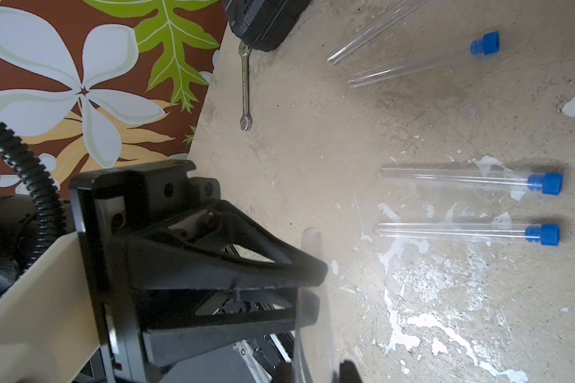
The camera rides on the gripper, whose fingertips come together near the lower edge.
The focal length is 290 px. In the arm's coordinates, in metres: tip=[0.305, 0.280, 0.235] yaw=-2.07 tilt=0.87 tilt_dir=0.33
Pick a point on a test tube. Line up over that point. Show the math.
Test tube: at (484, 45)
Where the gripper would land: (478, 289)
Offset right in the image ≈ 0.015 m
Offset up in the image ≈ 0.201 m
Image right, in the arm's axes = (cos(yaw), sin(yaw)) = (cos(-2.07), sin(-2.07)) = (-0.479, -0.878)
Image up, in the arm's axes = (-sin(yaw), cos(yaw)) = (0.878, -0.479)
Move = offset right × image right + offset up × image up = 0.015 × (-0.479, -0.878) + 0.201 × (0.878, -0.479) = (0.169, -0.109) m
Target = tip + move = (0.305, 0.280) + (0.169, -0.109) = (0.474, 0.171) m
Length of the move = √(0.169² + (-0.109)²) = 0.201 m
Lined up to begin with (within 0.02 m)? 0.201 ≥ 0.02, so no
